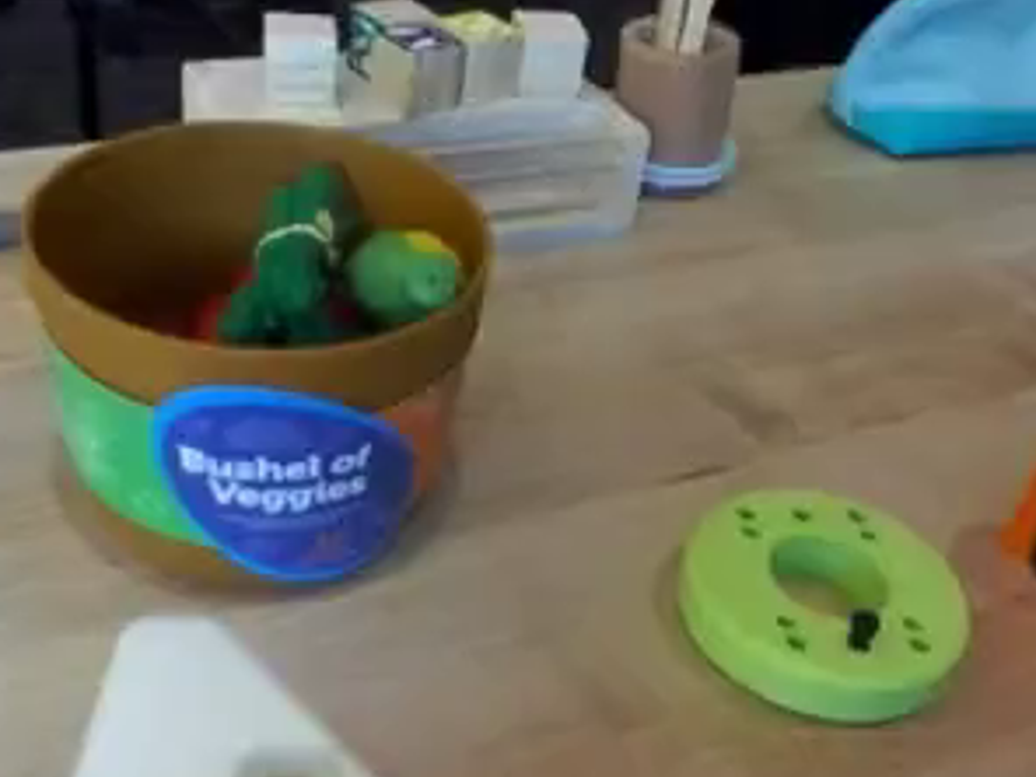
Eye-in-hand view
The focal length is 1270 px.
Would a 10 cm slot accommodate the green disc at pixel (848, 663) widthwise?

yes

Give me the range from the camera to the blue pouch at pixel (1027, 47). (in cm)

70.5 cm

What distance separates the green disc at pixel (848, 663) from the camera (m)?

0.370 m

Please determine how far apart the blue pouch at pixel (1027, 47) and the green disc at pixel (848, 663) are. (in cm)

48.6 cm

